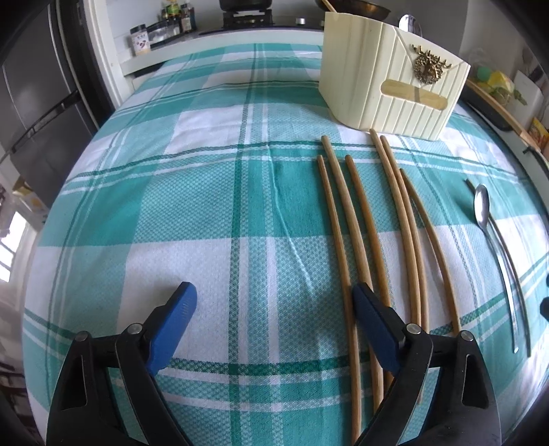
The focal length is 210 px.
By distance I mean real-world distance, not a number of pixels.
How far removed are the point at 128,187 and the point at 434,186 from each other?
0.29 meters

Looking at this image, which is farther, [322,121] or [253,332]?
[322,121]

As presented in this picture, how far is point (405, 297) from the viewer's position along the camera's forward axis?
0.11 metres

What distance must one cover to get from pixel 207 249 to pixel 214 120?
0.16 metres

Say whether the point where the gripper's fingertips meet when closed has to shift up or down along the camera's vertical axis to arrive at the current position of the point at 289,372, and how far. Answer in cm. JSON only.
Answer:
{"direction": "down", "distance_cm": 4.1}

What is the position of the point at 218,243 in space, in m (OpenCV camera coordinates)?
(-0.034, 0.010, 0.131)

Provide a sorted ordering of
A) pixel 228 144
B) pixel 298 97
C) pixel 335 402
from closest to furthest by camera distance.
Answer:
pixel 335 402 → pixel 228 144 → pixel 298 97

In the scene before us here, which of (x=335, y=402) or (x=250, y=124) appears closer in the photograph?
(x=335, y=402)

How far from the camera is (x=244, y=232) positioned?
0.14m

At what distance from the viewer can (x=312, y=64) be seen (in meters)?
0.33

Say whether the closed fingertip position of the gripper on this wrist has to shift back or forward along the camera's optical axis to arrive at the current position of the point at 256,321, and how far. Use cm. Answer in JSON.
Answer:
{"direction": "back", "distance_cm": 2.4}

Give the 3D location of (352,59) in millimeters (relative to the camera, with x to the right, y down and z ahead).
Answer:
(75, -158, 142)

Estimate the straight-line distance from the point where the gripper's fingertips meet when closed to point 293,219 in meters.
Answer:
0.04

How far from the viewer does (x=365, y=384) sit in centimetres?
8.5

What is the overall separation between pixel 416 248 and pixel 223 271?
130 mm

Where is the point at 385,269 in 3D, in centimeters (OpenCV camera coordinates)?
(7.2, 2.7, 12.0)

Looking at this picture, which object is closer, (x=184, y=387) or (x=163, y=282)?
(x=184, y=387)

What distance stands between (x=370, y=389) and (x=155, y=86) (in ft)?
1.71

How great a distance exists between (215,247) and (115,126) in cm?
28.6

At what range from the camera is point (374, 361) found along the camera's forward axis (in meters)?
0.09

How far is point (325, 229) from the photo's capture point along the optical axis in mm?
136

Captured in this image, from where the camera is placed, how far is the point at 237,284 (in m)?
0.12

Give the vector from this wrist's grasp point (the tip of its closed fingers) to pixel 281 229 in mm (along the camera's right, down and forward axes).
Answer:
(6, -33, 6)

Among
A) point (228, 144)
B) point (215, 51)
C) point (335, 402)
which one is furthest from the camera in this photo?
point (215, 51)

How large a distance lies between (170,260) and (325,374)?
4.52 inches

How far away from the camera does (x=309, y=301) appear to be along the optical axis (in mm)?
112

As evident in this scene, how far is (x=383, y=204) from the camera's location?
147mm
